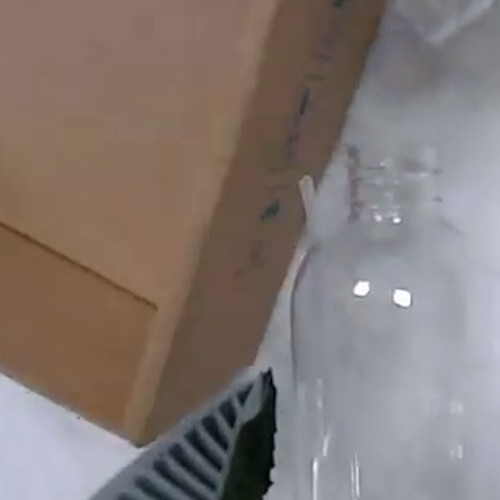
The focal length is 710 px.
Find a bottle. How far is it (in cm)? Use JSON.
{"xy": [379, 297], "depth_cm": 17.8}
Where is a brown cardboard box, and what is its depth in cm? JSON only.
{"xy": [154, 66], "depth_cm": 18.5}
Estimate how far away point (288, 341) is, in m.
0.189
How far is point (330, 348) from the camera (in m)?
0.185
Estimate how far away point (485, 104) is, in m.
0.161
